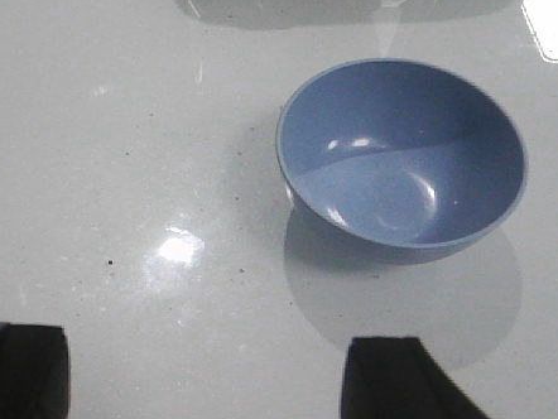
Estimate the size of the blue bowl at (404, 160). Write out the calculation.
True size ≈ 13.0 cm
Edge pixels: (290, 99), (504, 218)
Size in pixels = √((504 − 290)² + (218 − 99)²) = 245 px
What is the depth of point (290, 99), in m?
0.354
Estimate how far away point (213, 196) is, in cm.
38.8
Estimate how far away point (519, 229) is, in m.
0.373
